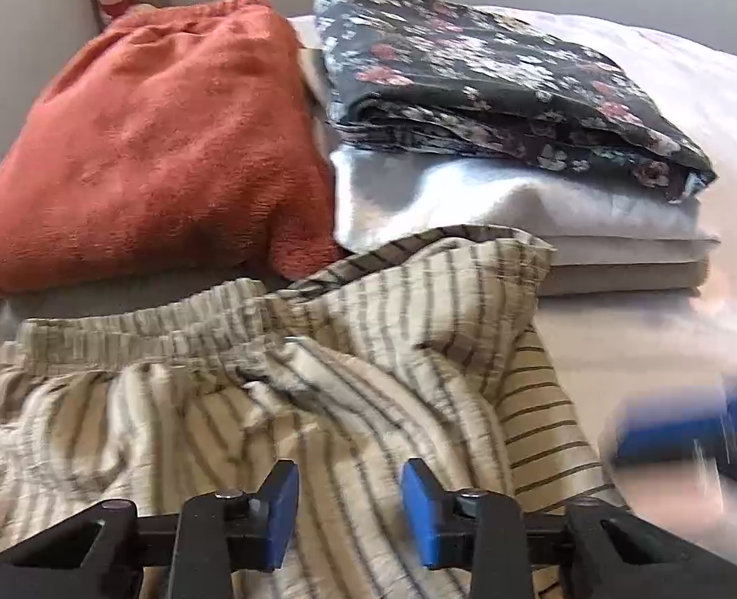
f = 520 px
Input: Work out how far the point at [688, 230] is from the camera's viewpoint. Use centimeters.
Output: 28.4
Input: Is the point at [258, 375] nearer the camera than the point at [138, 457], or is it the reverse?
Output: point at [138, 457]
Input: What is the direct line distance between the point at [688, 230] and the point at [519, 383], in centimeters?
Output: 17.0
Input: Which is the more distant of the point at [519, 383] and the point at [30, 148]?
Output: point at [30, 148]
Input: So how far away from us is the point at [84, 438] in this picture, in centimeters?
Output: 17.3
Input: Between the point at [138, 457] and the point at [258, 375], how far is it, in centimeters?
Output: 6.8
